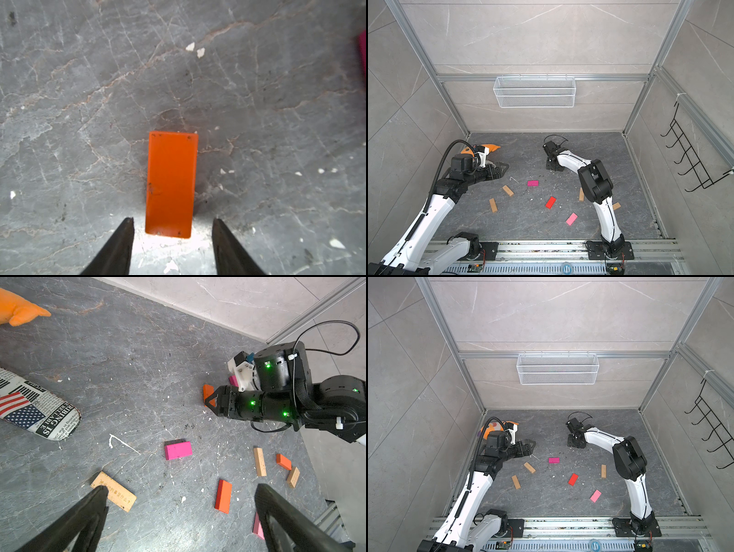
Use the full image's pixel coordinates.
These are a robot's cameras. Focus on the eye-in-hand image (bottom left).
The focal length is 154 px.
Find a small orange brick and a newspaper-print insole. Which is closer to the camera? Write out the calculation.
Small orange brick: at (284, 461), depth ~ 51.8 cm
Newspaper-print insole: at (18, 401), depth ~ 21.6 cm
Comparison: 21.6 < 51.8
Closer to the camera: newspaper-print insole
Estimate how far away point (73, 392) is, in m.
0.282
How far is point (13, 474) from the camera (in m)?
0.214
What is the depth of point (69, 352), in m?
0.299
